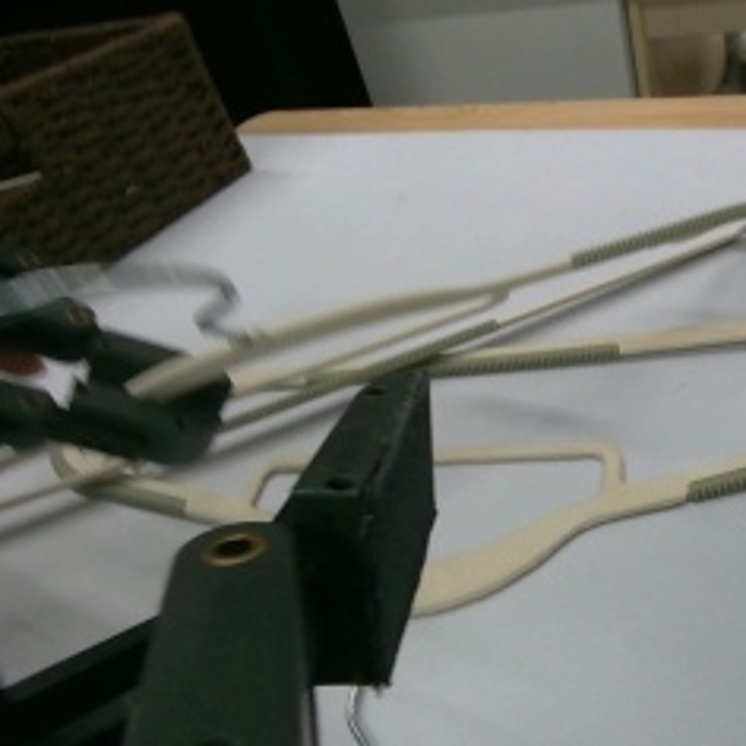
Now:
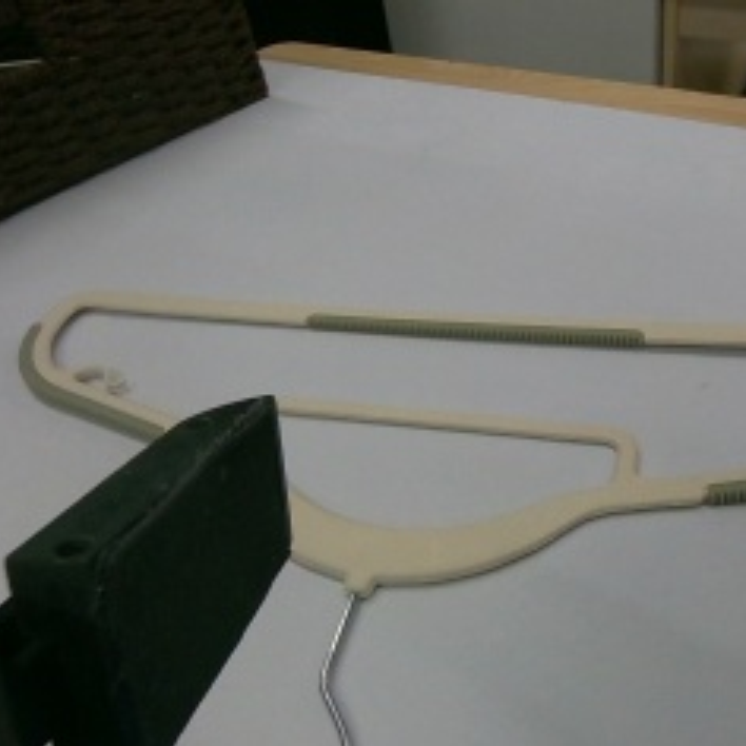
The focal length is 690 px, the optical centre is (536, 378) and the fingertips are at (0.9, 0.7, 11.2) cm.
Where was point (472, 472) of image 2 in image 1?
[471, 501]
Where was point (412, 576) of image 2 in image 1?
[425, 607]
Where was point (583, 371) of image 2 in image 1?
[566, 390]
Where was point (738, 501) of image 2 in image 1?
[719, 493]
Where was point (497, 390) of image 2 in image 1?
[487, 420]
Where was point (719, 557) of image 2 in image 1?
[705, 550]
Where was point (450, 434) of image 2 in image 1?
[447, 469]
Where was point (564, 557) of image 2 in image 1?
[561, 569]
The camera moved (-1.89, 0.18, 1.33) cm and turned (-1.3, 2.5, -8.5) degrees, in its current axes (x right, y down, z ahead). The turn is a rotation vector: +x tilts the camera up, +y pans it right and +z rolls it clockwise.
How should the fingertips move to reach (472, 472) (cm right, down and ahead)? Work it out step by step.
Same point in image 1: (471, 501)
Lens distortion: small
Corrected for the turn = (471, 501) rotated by (1.3, -2.5, 8.5) degrees = (424, 472)
Shift in x = 424 - 472 = -48 px
Pixels from centre = 424 - 536 = -112 px
Depth = (focal length · move right - pixels from centre · move ahead) / shift = (690 · (-1.89) - (-112) · 1.33) / (-48) = (-1304.1 - (-148.96)) / (-48) = -1155.14 / (-48) = 24.1 cm
Right of the camera = (x - centre x) · depth / focal length = (472 - 536) · 24.1 / 690 = -2.2 cm
Down from the camera = (y - centre y) · depth / focal length = (472 - 378) · 24.1 / 690 = 3.3 cm
Offset = (right, down, depth) - fingertips = (-2.2, 3.3, 24.1) - (0.9, 0.7, 11.2) = (-3.1, 2.6, 12.9) cm
Would the fingertips close on that exact spot? no
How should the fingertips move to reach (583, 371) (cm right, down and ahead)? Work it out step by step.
Same point in image 1: (566, 390)
Lens distortion: small
Corrected for the turn = (566, 390) rotated by (1.3, -2.5, 8.5) degrees = (535, 376)
Shift in x = 535 - 583 = -48 px
Pixels from centre = 535 - 536 = -1 px
Depth = (focal length · move right - pixels from centre · move ahead) / shift = (690 · (-1.89) - (-1) · 1.33) / (-48) = (-1304.1 - (-1.33)) / (-48) = -1302.77 / (-48) = 27.1 cm
Right of the camera = (x - centre x) · depth / focal length = (583 - 536) · 27.1 / 690 = 1.8 cm
Down from the camera = (y - centre y) · depth / focal length = (371 - 378) · 27.1 / 690 = -0.3 cm
Offset = (right, down, depth) - fingertips = (1.8, -0.3, 27.1) - (0.9, 0.7, 11.2) = (0.9, -1.0, 15.9) cm
Would the fingertips close on that exact spot? no
